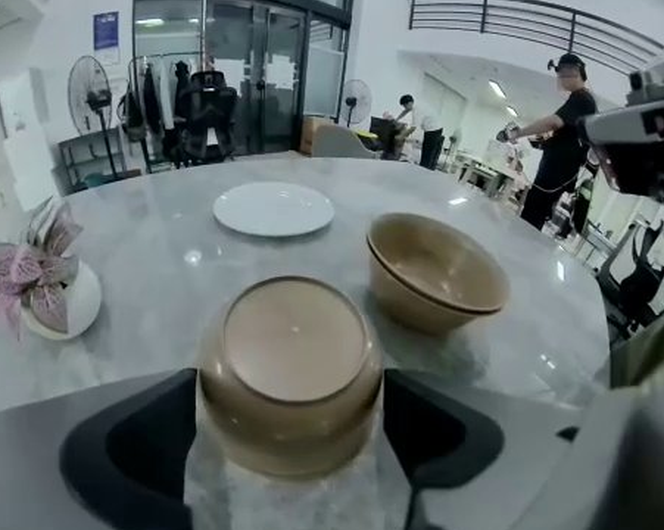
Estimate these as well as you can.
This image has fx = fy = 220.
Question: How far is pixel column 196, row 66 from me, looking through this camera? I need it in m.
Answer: 1.790 meters

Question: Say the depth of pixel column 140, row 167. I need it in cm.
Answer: 207.7 centimeters

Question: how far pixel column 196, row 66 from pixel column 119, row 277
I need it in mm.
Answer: 3205 millimeters

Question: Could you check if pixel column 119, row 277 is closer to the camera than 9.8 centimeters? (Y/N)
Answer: N

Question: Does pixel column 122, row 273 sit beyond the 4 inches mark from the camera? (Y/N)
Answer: Y

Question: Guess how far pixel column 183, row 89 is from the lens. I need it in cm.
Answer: 183.8 centimeters

